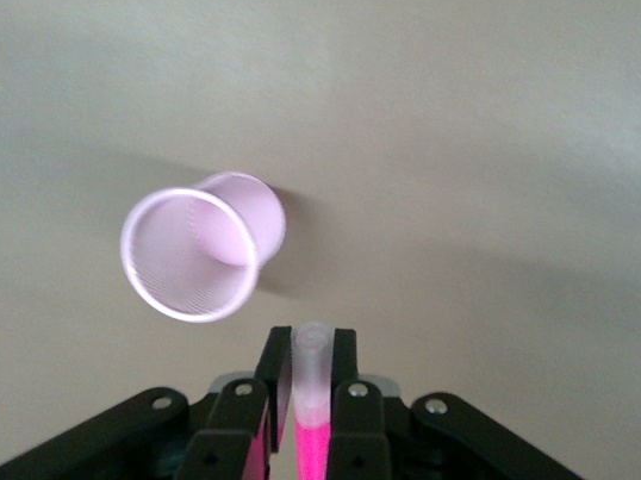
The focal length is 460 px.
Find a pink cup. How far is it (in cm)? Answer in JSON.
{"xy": [198, 244], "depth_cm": 38.0}
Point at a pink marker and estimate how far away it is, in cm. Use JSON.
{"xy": [311, 337], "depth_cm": 14.9}
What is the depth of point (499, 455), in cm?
9.3
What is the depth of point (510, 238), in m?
0.364
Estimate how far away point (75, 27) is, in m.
0.367
